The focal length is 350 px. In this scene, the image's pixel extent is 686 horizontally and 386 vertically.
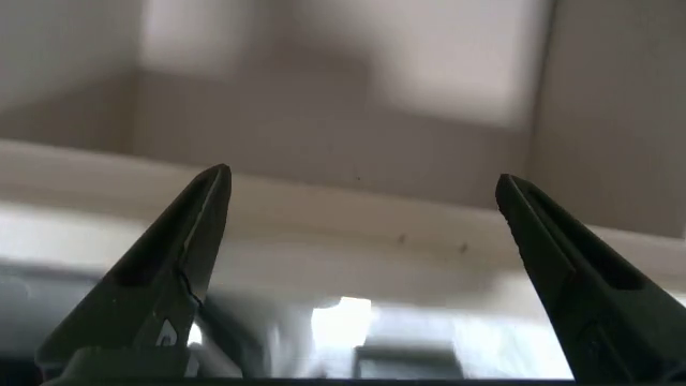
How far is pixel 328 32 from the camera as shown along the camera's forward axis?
0.273 metres

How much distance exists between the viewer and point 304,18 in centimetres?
27.4

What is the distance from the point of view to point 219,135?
0.264 metres
